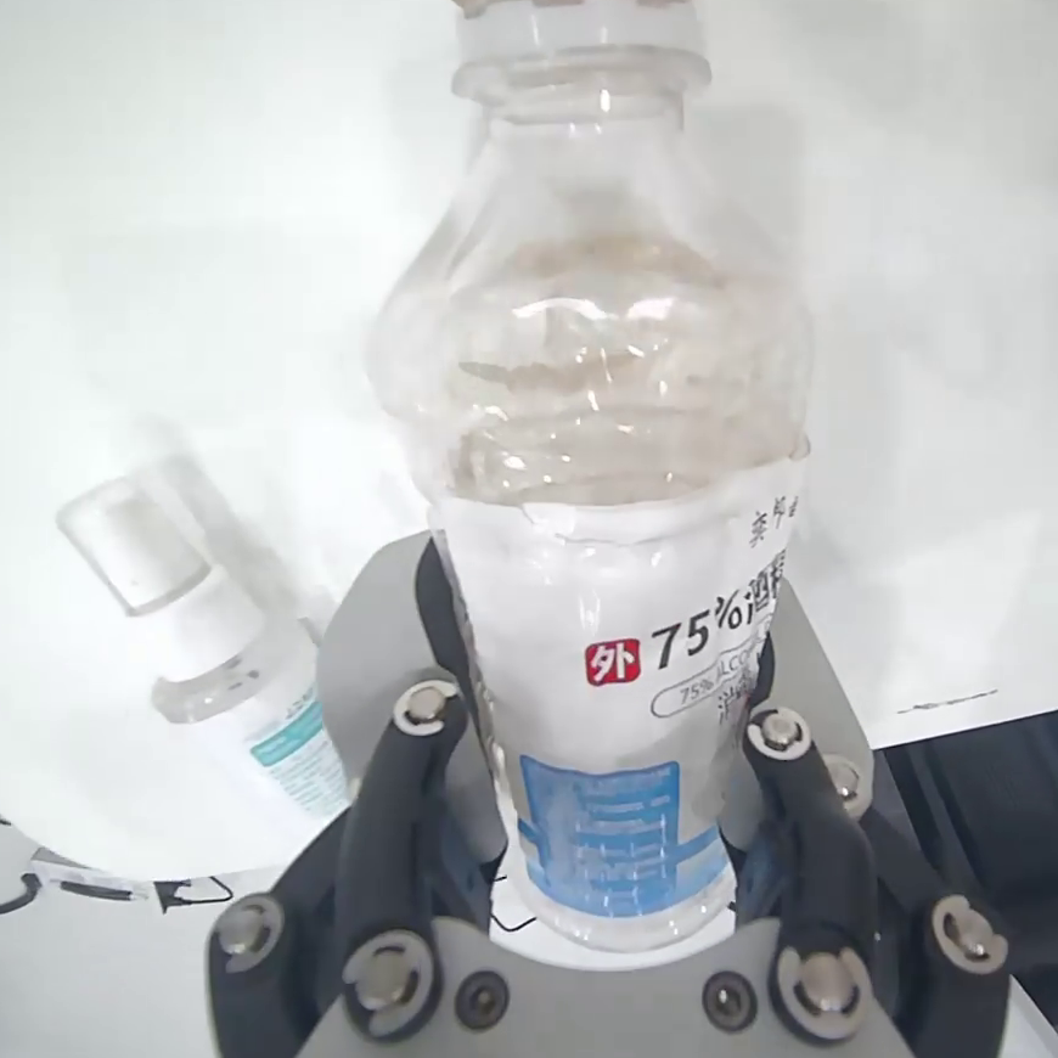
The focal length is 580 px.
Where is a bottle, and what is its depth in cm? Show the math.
Position in the image: (236, 671)
Edges: (154, 708), (256, 603)
Span in the image = sqrt((256 - 154)^2 + (708 - 603)^2) = 146 px
Real span ≈ 3.5 cm
Depth = focal length * real span / span in the image = 580 * 3.5 / 146 = 13.9 cm
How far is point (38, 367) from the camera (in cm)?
12.7
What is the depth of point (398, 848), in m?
0.072
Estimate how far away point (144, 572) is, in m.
0.130
